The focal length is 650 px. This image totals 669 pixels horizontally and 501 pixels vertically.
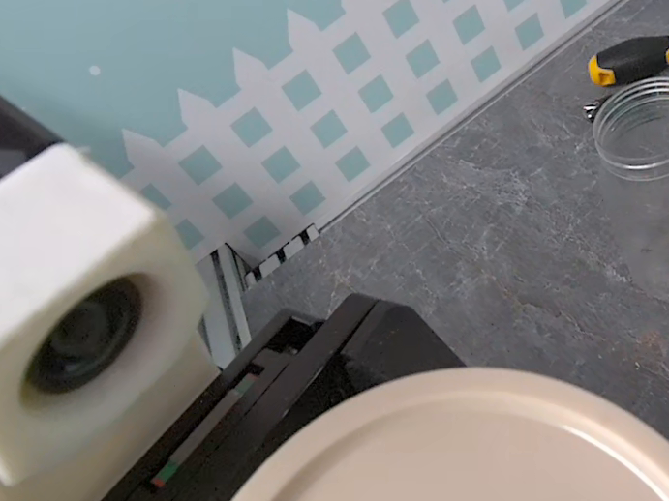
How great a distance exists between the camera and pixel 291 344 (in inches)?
6.92

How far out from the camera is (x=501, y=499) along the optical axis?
0.308 feet

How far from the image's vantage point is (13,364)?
89 millimetres

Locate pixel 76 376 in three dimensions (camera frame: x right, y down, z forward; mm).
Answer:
(-35, 17, 102)

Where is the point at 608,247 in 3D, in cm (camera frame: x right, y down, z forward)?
(20.4, -0.3, 45.2)

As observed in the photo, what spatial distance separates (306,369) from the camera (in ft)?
0.516

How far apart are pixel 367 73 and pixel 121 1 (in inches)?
8.93

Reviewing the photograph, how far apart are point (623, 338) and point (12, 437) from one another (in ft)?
1.272

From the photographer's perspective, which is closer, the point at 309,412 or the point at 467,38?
the point at 309,412

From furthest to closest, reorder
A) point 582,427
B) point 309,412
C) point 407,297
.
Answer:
1. point 407,297
2. point 309,412
3. point 582,427

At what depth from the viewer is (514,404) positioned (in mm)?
100

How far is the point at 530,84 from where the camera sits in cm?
61.1

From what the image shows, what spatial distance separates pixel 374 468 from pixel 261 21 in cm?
57.1

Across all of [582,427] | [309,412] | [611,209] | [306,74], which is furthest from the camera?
[306,74]

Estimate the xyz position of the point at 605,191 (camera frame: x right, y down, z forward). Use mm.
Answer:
(158, -32, 355)

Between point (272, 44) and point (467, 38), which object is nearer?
point (272, 44)

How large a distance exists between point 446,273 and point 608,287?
0.453 ft

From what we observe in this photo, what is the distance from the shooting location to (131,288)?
0.334 ft

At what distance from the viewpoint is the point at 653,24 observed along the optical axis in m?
0.568

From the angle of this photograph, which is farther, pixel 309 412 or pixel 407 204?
pixel 407 204

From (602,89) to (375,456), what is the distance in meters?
0.538

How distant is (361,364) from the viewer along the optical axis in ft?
0.507
